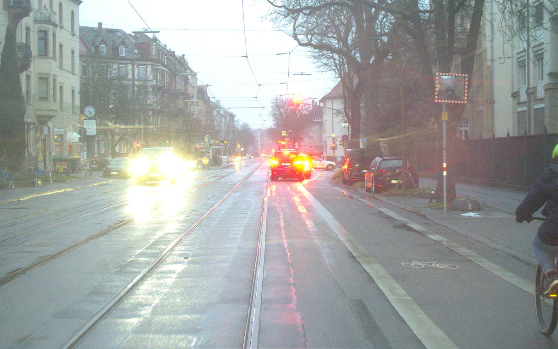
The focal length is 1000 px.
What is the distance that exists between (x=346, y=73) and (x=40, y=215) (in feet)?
142

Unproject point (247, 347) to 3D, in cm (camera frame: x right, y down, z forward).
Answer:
(-24, 139, 786)

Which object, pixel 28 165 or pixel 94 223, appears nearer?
pixel 94 223

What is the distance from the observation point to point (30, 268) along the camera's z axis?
13415mm

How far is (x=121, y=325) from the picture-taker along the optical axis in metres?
9.01

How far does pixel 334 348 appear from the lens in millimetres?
7837

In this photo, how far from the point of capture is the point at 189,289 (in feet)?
36.3

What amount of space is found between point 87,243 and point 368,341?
972cm

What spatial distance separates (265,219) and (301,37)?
90.6 feet

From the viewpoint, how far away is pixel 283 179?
187ft

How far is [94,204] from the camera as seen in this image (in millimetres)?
29401

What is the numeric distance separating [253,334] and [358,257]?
19.7 feet

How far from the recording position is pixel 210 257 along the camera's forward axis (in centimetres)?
1453

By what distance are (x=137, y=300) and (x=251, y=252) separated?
15.9 ft

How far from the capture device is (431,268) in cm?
1353

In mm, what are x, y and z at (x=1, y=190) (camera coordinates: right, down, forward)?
(-10575, 759, 38143)

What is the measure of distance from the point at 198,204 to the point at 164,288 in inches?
699

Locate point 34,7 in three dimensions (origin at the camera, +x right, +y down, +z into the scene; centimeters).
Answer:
(-1620, -1078, 6638)

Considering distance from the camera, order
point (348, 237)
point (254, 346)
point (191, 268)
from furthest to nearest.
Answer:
point (348, 237)
point (191, 268)
point (254, 346)

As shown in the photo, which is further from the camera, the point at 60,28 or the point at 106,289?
the point at 60,28

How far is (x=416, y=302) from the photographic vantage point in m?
10.4

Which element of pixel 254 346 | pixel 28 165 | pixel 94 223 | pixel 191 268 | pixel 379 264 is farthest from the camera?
pixel 28 165

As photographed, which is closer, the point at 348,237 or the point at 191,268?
the point at 191,268
